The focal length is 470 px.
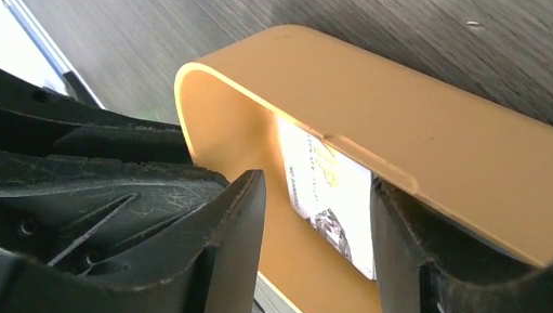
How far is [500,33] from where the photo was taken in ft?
0.336

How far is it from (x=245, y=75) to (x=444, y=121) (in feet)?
0.184

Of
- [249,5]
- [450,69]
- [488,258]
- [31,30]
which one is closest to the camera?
[488,258]

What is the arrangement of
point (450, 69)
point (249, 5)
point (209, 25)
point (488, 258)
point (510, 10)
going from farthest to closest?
point (209, 25)
point (249, 5)
point (450, 69)
point (510, 10)
point (488, 258)

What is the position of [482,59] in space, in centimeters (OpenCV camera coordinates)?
(5.1, -2.4, 11.0)

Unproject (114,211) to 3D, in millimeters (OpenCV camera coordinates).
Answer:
(-63, 21, 194)

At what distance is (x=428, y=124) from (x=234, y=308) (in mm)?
58

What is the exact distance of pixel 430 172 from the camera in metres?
0.091

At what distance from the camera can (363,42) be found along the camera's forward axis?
14.2 centimetres

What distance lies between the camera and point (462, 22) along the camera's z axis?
109 millimetres

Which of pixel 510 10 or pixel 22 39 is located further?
pixel 22 39

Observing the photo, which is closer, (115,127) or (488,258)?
(488,258)

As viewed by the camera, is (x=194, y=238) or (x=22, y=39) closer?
(x=194, y=238)

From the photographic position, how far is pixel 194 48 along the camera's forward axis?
9.62 inches

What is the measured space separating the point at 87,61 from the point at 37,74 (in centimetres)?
33.2

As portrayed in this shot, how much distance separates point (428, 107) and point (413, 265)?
0.047m

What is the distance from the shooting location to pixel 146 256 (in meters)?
0.083

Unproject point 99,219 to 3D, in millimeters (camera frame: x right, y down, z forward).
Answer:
(-70, 25, 196)

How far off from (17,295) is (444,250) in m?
0.066

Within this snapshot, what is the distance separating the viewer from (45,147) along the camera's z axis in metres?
0.202

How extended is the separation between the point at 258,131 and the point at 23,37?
613 millimetres

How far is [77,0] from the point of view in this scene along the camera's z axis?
0.375 meters

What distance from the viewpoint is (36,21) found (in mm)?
561
